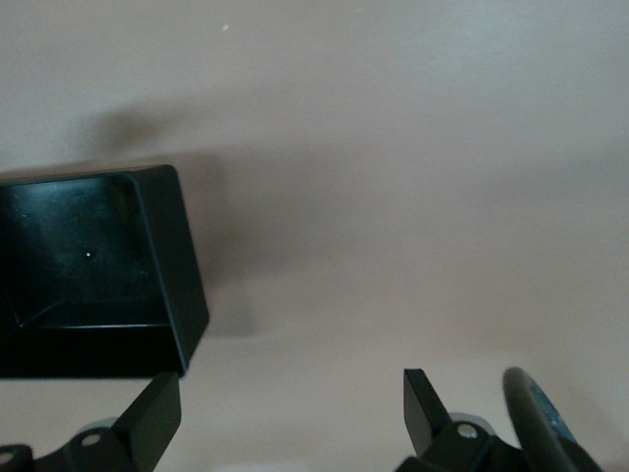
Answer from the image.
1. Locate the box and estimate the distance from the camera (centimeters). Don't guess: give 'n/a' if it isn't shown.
(168, 265), 39.3 cm
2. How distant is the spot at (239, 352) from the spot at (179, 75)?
around 36.4 cm
